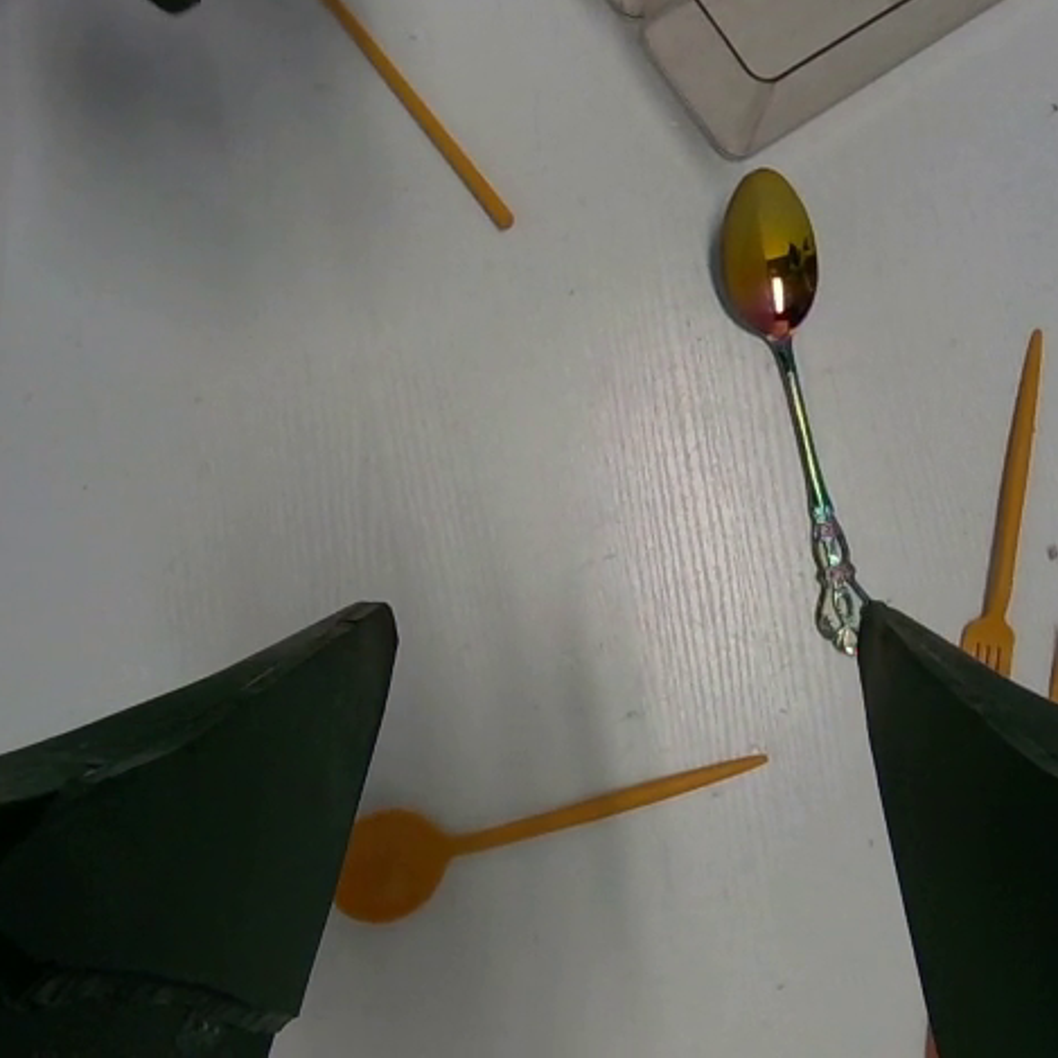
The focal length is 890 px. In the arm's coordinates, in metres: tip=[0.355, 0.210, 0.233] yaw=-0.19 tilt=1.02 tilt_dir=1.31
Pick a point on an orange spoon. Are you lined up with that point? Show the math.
Orange spoon: at (398, 856)
Going straight down, the gripper lands at: (582, 637)
Offset right in the picture ≈ -0.069 m
Offset up in the picture ≈ -0.085 m
Picture right, in the arm's axes = (cos(yaw), sin(yaw)) = (cos(-0.19), sin(-0.19)) = (0.982, -0.189)
Picture up, in the arm's axes = (-sin(yaw), cos(yaw)) = (0.189, 0.982)
Move = offset right × picture right + offset up × picture up = -0.069 × (0.982, -0.189) + (-0.085) × (0.189, 0.982) = (-0.084, -0.070) m
Goal = tip + move = (0.355, 0.210) + (-0.084, -0.070) = (0.271, 0.140) m
Distance to move = √((-0.084)² + (-0.070)²) = 0.109 m
Lined up (within 0.02 m)? 0.109 ≥ 0.02, so no
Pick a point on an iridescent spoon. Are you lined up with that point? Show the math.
Iridescent spoon: at (768, 244)
Going straight down, the gripper lands at: (582, 637)
Offset right in the picture ≈ 0.072 m
Offset up in the picture ≈ 0.160 m
Picture right, in the arm's axes = (cos(yaw), sin(yaw)) = (cos(-0.19), sin(-0.19)) = (0.982, -0.189)
Picture up, in the arm's axes = (-sin(yaw), cos(yaw)) = (0.189, 0.982)
Move = offset right × picture right + offset up × picture up = 0.072 × (0.982, -0.189) + 0.160 × (0.189, 0.982) = (0.101, 0.144) m
Goal = tip + move = (0.355, 0.210) + (0.101, 0.144) = (0.456, 0.354) m
Distance to move = √(0.101² + 0.144²) = 0.176 m
Lined up (within 0.02 m)? 0.176 ≥ 0.02, so no
